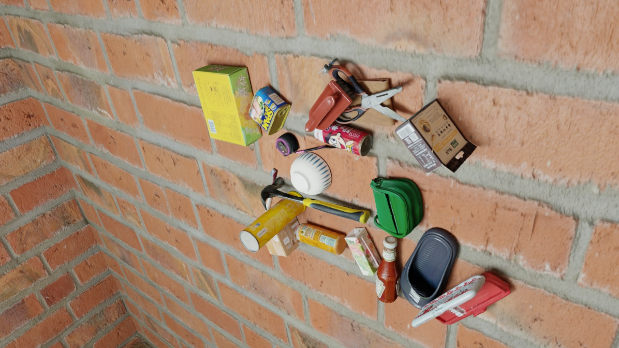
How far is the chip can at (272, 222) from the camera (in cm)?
123.8
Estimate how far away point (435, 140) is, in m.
0.819
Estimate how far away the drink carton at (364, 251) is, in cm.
118.3
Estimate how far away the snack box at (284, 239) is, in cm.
135.6
